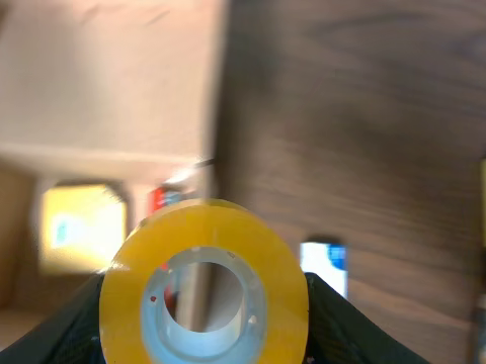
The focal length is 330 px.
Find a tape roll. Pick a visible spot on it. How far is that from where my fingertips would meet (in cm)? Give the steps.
Where the fingertips would meet: at (198, 301), depth ~ 9.5 cm
Tape roll: at (204, 231), depth ~ 8.0 cm
Ahead = object depth - fingertip depth = 8.0 - 9.5 = -1.5 cm
Right of the fingertips ~ 0.1 cm
Down from the fingertips ~ -2.3 cm
Distance = sqrt(ahead**2 + right**2 + down**2) = sqrt((-1.5)**2 + 0.1**2 + (-2.3)**2) = 2.7 cm
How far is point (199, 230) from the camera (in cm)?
8.0
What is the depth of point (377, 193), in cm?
29.3
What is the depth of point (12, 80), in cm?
25.7
